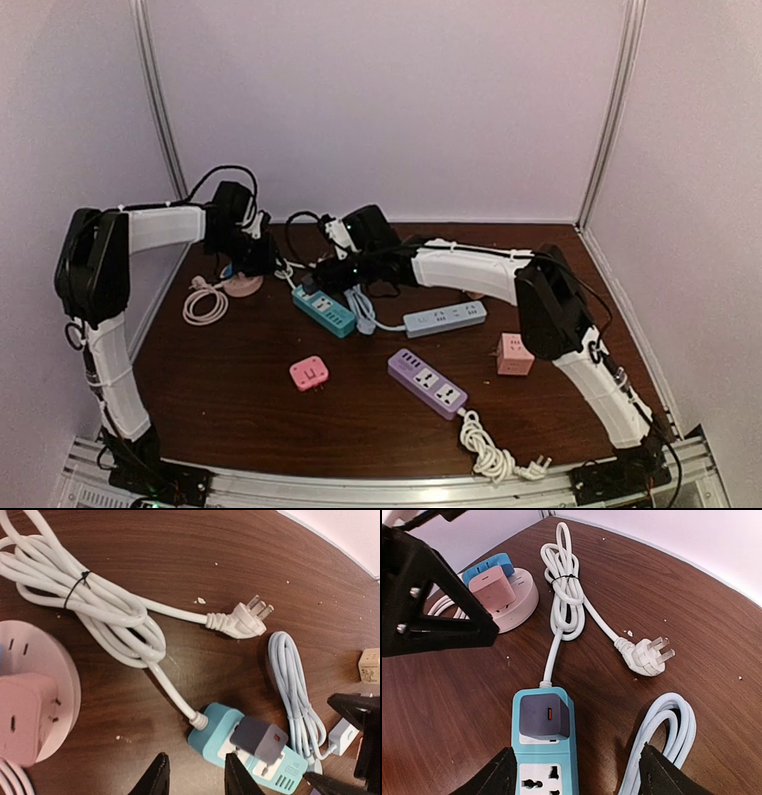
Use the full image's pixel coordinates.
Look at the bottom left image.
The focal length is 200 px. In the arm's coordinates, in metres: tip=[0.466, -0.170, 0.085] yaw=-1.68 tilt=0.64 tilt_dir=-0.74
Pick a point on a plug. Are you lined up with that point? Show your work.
Plug: pixel (258, 739)
Where the gripper would land, going straight down: (160, 726)
Offset right in the picture ≈ 0.055 m
Offset up in the picture ≈ -0.001 m
Picture right, in the arm's axes = (cos(yaw), sin(yaw)) = (cos(-1.68), sin(-1.68)) = (-0.109, -0.994)
Picture up, in the arm's axes = (-sin(yaw), cos(yaw)) = (0.994, -0.109)
Move = offset right × picture right + offset up × picture up = 0.055 × (-0.109, -0.994) + (-0.001) × (0.994, -0.109) = (-0.007, -0.055) m
Target = tip + move = (0.466, -0.170) + (-0.007, -0.055) = (0.459, -0.225) m
Distance to move = √((-0.007)² + (-0.055)²) = 0.055 m
Lined up (within 0.02 m)? 0.055 ≥ 0.02, so no
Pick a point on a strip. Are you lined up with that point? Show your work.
Strip: pixel (216, 726)
Where the gripper would land, going straight down: (160, 726)
Offset right in the picture ≈ 0.038 m
Offset up in the picture ≈ 0.004 m
Picture right, in the arm's axes = (cos(yaw), sin(yaw)) = (cos(-1.68), sin(-1.68)) = (-0.109, -0.994)
Picture up, in the arm's axes = (-sin(yaw), cos(yaw)) = (0.994, -0.109)
Move = offset right × picture right + offset up × picture up = 0.038 × (-0.109, -0.994) + 0.004 × (0.994, -0.109) = (0.000, -0.038) m
Target = tip + move = (0.466, -0.170) + (0.000, -0.038) = (0.466, -0.208) m
Distance to move = √(0.000² + (-0.038)²) = 0.038 m
Lined up (within 0.02 m)? 0.038 ≥ 0.02, so no
